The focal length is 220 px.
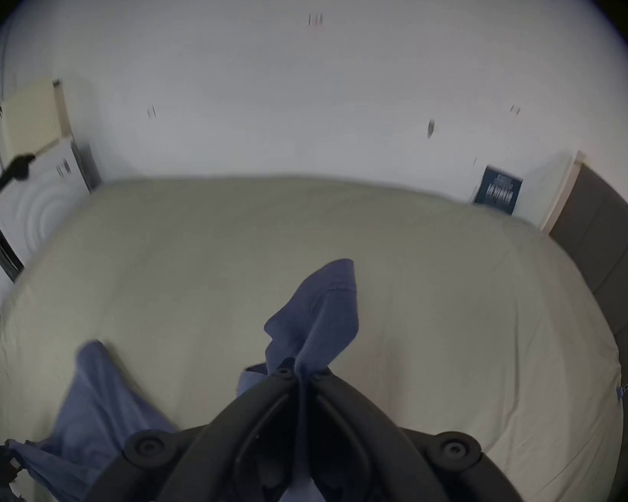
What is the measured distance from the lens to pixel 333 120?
56.8cm

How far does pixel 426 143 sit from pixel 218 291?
26.13 inches

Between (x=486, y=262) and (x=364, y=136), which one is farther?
(x=364, y=136)

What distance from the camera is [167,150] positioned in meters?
0.691

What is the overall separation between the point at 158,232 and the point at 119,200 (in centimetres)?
43.0

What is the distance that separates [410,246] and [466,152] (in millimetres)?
444

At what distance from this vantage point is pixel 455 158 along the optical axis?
55.5cm

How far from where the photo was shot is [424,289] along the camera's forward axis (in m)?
0.317

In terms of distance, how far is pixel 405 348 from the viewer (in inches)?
9.75

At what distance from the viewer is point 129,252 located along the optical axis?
380 mm

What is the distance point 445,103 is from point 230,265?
691 mm

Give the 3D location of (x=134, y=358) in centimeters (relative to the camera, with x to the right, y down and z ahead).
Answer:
(-25.9, 15.0, 21.6)

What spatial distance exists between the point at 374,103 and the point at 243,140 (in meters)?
0.422

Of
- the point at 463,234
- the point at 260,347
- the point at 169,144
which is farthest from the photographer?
the point at 169,144

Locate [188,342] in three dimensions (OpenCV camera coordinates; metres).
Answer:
(-0.171, 0.123, 0.247)

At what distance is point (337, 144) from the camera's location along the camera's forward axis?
612 mm

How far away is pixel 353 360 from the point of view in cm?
23.9

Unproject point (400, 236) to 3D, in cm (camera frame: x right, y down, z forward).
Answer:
(17.2, -3.0, 41.6)

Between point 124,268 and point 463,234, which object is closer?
point 124,268

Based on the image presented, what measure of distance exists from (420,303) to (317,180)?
1.447 ft

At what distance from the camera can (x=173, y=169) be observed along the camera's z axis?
74.5 cm

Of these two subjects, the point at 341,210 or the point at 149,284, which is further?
the point at 341,210

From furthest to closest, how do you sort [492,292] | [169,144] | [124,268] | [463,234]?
[169,144] → [463,234] → [124,268] → [492,292]
